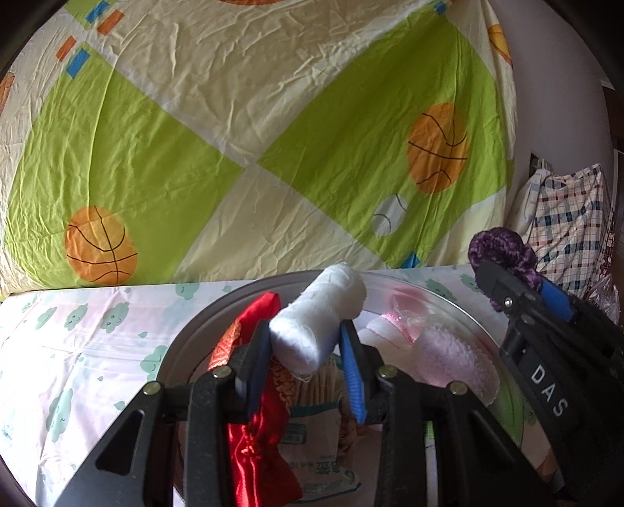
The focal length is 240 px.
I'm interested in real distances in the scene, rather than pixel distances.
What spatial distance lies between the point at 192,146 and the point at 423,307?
12.60 inches

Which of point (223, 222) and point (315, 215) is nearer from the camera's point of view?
point (223, 222)

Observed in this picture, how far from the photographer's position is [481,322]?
267 millimetres

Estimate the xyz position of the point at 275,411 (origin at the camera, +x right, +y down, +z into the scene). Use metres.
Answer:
(-0.014, 0.067, 0.096)

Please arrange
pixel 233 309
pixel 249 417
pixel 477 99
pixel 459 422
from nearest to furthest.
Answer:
pixel 459 422 → pixel 249 417 → pixel 233 309 → pixel 477 99

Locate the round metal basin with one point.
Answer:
[503, 394]

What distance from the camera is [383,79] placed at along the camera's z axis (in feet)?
0.80

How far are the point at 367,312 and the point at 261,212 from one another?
0.19 m

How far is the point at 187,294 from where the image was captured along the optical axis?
0.32 meters

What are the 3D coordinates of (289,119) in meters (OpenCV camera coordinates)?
(-0.019, -0.176, 0.245)

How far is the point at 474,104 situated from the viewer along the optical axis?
10.50 inches

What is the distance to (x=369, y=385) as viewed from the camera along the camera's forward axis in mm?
73

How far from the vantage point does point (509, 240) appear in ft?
0.34

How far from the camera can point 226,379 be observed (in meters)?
0.07

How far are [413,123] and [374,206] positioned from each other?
0.15m

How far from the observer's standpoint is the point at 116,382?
0.556 ft

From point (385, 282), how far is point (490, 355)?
0.450 feet
